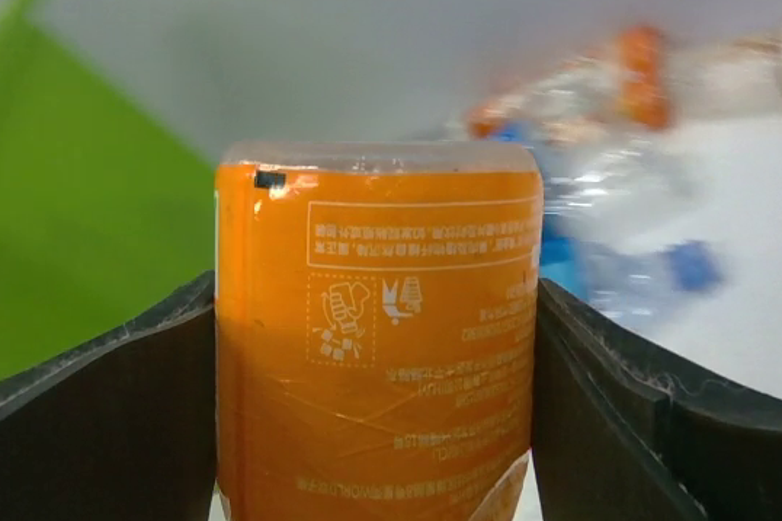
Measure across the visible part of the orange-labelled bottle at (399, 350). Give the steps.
Physical span ~ 5.4 cm
Edge pixels: (217, 350), (532, 350)
Span in the image = 532 - 217 = 315 px
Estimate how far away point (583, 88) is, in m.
0.53
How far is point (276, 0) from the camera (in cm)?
58.0
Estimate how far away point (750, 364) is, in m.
0.38
